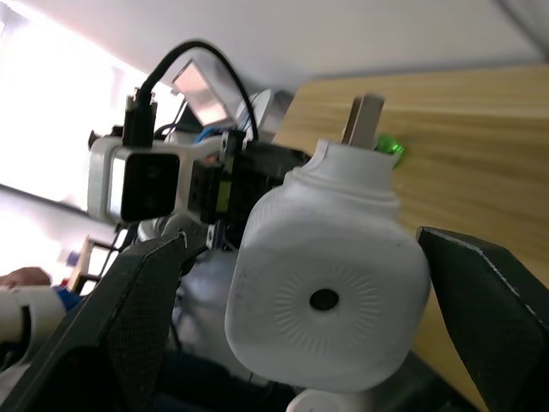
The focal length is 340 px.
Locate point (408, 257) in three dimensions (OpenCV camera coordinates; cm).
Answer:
(3.4, 1.3, 8.5)

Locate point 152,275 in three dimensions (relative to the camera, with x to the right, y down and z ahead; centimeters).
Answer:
(-2.8, 1.6, 7.6)

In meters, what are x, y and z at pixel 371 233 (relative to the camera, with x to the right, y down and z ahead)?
(0.025, 0.007, 0.084)

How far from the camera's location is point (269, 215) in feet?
0.29

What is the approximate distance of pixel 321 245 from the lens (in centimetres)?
8.4

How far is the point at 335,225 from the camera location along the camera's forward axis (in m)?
0.08

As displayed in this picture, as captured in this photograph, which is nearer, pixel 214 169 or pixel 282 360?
pixel 282 360

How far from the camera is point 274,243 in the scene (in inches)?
3.34

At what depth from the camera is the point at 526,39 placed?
308 millimetres

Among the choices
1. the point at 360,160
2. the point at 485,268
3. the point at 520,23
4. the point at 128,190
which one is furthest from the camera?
the point at 520,23

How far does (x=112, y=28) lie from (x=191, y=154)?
99.6 cm

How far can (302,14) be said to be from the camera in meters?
0.48

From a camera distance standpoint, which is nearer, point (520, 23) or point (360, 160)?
point (360, 160)

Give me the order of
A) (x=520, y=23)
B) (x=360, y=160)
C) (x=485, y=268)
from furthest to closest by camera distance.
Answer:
(x=520, y=23), (x=360, y=160), (x=485, y=268)

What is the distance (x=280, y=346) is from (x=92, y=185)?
0.14 m

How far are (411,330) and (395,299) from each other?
12 mm

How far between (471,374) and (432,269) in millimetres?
28

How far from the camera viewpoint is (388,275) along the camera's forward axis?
85 mm

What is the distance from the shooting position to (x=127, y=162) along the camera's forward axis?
0.569 feet

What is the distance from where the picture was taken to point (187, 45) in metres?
0.20

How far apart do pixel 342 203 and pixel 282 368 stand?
0.05 metres

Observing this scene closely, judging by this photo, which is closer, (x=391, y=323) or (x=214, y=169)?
(x=391, y=323)

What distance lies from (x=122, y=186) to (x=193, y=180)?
4.6 centimetres
